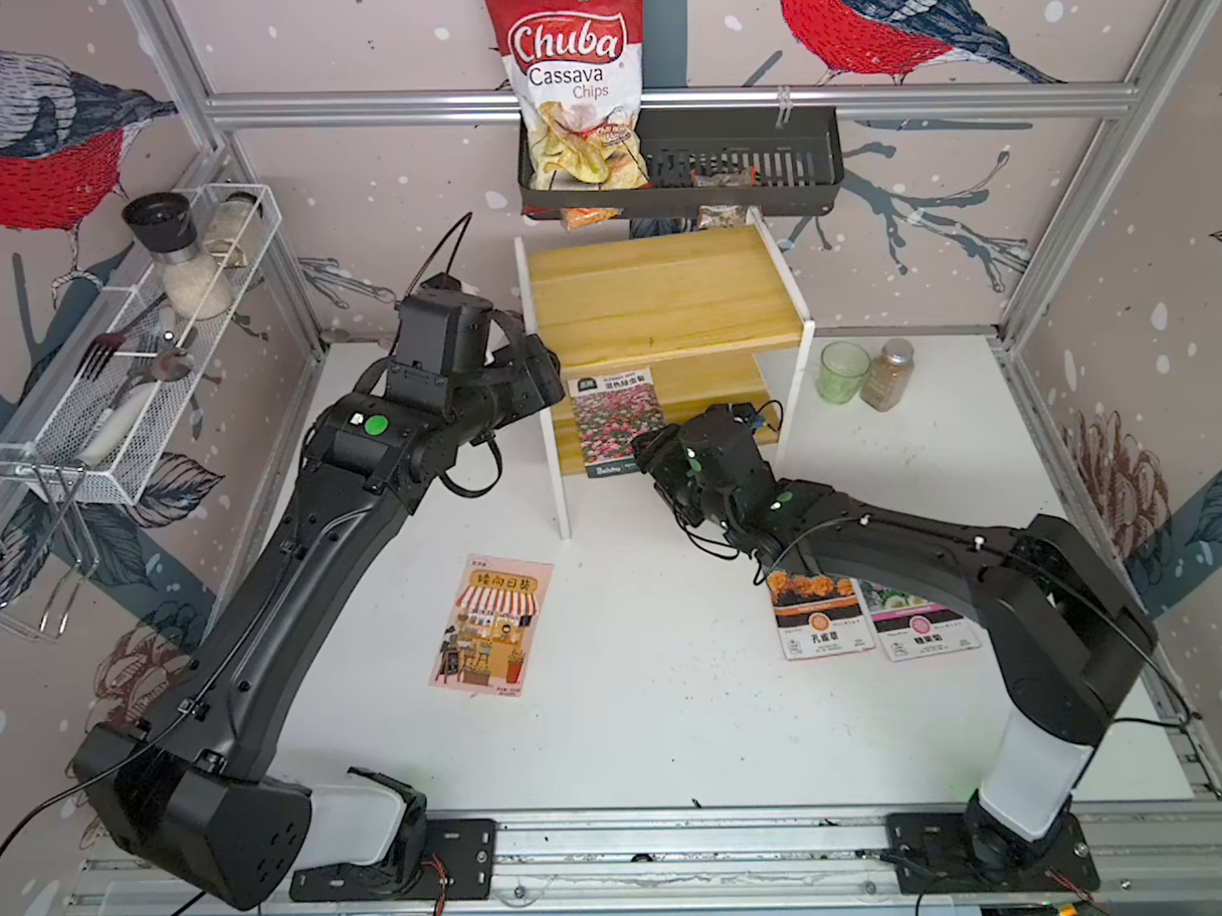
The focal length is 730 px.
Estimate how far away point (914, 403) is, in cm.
114.0
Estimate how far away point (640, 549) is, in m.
0.975
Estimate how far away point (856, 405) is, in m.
1.141
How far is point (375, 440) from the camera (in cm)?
49.0
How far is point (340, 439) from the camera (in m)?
0.492
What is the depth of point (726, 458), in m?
0.684
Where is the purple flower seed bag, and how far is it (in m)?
(917, 630), 0.901 m
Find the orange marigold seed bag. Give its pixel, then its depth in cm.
(817, 615), 92.1 cm
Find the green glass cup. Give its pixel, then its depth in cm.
(843, 365), 113.9 cm
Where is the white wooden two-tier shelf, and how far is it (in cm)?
(722, 315), 79.2 cm
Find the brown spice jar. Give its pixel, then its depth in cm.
(887, 378), 107.3 cm
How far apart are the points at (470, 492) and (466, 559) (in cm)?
41.6
